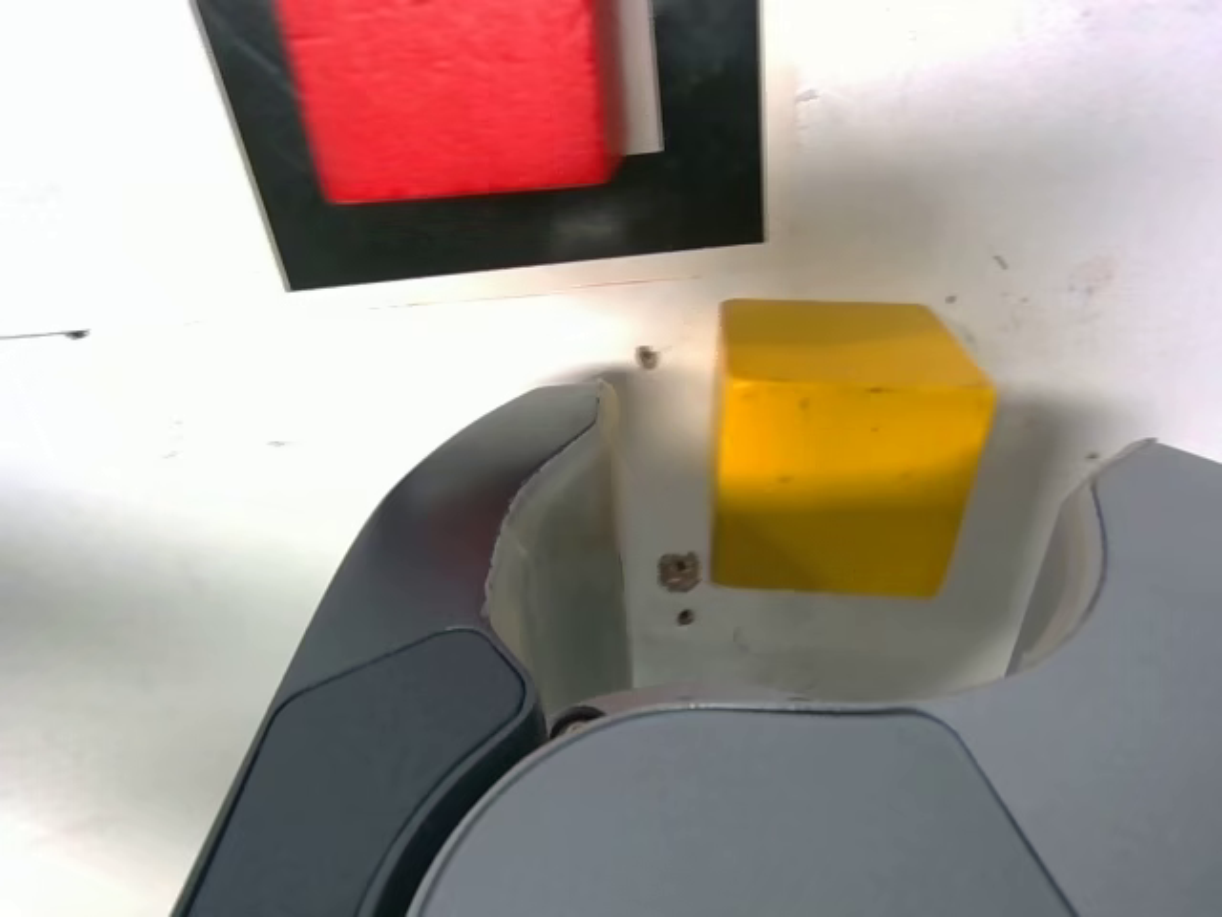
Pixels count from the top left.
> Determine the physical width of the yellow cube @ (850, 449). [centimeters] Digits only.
4.0
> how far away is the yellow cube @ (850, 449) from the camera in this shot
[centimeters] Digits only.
11.5
